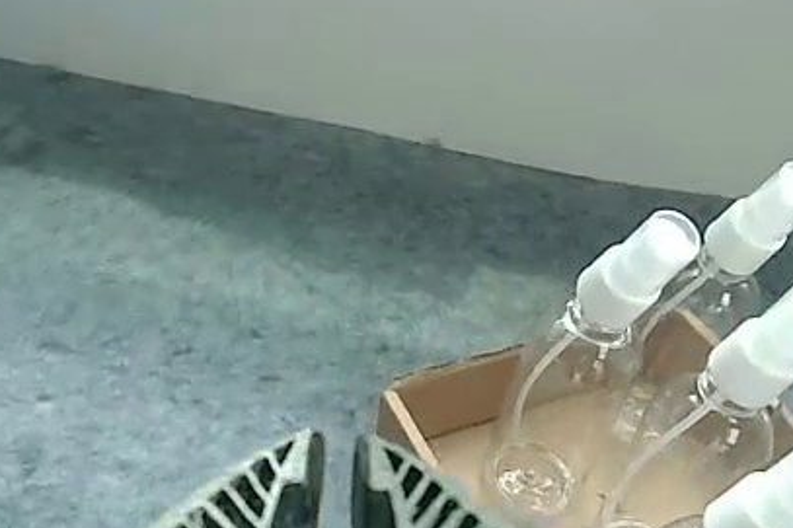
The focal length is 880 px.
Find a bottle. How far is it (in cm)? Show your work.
Location: (587, 355)
Edge pixels: (536, 341), (627, 385)
Size in pixels = √((627 − 536)² + (385 − 341)²) = 101 px
Actual size ≈ 3.4 cm
Depth = focal length × actual size / size in pixels = 880 × 3.4 / 101 = 29.6 cm
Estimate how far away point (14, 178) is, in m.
0.46
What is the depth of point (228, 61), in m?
0.52
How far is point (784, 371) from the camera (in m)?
0.25
